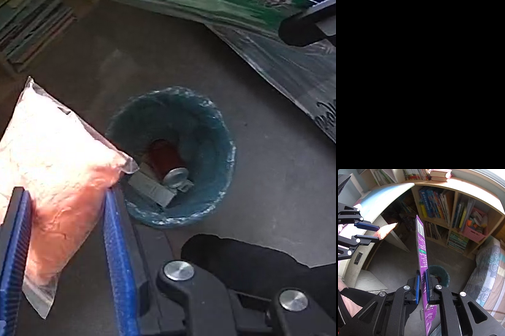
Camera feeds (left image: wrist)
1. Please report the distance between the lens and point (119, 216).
10.7 centimetres
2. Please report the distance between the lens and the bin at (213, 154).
76.8 centimetres
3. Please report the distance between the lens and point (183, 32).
99.5 centimetres
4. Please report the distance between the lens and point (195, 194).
81.3 centimetres
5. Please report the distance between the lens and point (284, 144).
99.1 centimetres
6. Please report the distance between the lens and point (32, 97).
12.7 centimetres
